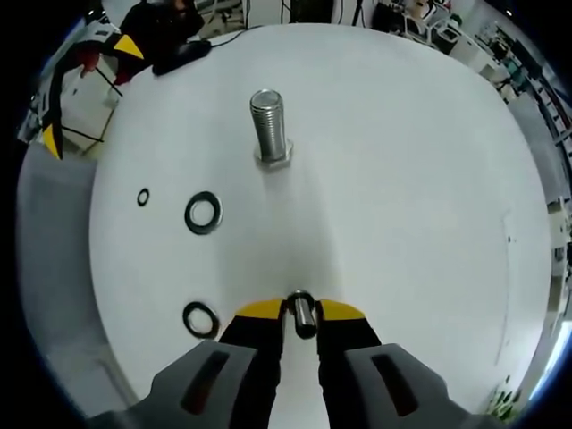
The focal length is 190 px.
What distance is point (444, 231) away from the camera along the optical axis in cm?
13.9

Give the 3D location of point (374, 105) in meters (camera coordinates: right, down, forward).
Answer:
(0.090, -0.126, 0.168)

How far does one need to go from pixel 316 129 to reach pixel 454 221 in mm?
167

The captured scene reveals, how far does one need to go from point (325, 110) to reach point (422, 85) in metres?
0.196

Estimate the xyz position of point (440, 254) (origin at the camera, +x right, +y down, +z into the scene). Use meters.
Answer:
(0.137, 0.033, 0.135)

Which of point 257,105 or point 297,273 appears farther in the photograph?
point 297,273

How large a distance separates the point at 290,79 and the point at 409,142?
148 mm

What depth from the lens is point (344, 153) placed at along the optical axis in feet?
0.503

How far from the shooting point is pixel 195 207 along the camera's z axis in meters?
0.142

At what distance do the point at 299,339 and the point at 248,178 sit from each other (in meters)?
0.132

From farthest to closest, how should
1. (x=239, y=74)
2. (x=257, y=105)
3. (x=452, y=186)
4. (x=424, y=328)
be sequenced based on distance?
(x=239, y=74), (x=452, y=186), (x=424, y=328), (x=257, y=105)

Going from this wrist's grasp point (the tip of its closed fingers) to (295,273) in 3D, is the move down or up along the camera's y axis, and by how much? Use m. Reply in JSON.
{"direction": "up", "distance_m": 0.022}

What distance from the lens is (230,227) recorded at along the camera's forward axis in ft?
0.458

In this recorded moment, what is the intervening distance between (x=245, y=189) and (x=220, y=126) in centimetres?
7.5

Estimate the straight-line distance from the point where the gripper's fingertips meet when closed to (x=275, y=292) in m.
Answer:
0.018

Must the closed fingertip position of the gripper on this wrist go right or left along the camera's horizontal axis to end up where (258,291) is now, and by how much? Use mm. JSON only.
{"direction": "left", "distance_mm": 28}

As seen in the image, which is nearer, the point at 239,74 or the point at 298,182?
the point at 298,182

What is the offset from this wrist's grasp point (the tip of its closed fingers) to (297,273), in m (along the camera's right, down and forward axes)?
(0.000, -0.023, 0.008)

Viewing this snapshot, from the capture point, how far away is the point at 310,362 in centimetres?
11.8

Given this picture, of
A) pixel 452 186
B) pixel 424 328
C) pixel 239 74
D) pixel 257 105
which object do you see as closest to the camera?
pixel 257 105

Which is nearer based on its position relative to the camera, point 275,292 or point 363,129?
point 275,292

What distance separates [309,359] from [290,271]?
0.248 feet

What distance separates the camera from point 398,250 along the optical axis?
0.447ft

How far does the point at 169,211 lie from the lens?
0.465 ft

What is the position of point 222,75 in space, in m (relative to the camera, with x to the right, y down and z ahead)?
(-0.088, -0.182, 0.177)

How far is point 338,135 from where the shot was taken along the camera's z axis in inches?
6.19

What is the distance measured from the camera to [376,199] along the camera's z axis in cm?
14.5
